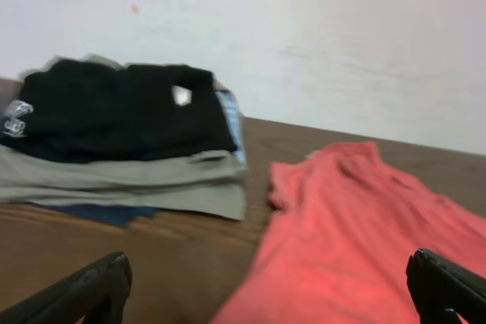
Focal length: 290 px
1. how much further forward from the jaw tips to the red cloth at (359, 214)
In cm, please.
Close to 25.8 centimetres.
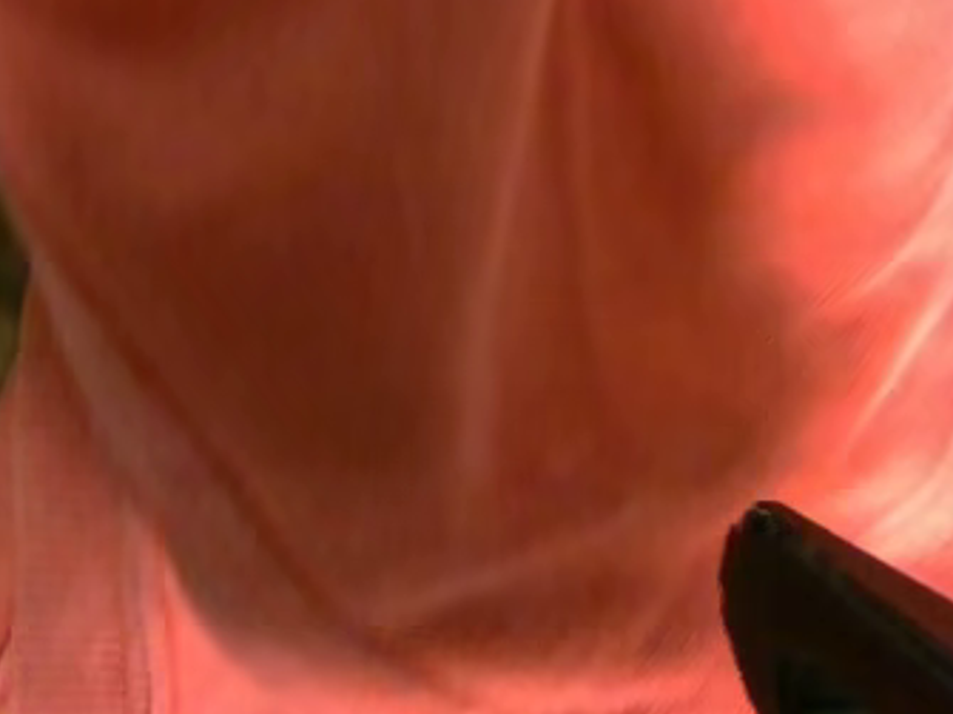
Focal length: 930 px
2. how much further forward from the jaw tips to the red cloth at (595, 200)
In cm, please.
Close to 4.5 centimetres.
